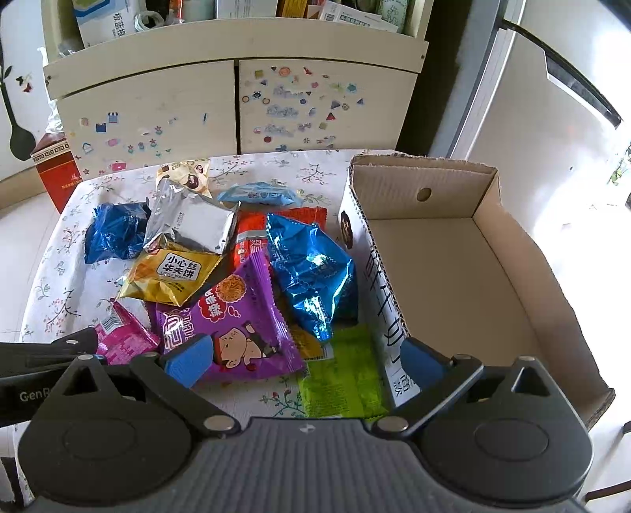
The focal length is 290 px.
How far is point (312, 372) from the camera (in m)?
0.20
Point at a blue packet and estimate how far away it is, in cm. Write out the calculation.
Position in the image: (314, 271)
Opposite edges: (280, 285), (346, 253)
Size in pixels = √((346 - 280)² + (285 - 253)²) = 73 px
True size ≈ 5.2 cm
Depth = focal length × true size / size in pixels = 290 × 5.2 / 73 = 20.7 cm
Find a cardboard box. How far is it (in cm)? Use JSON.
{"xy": [450, 273], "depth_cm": 28.3}
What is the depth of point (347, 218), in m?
0.27
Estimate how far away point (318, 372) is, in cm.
20.6
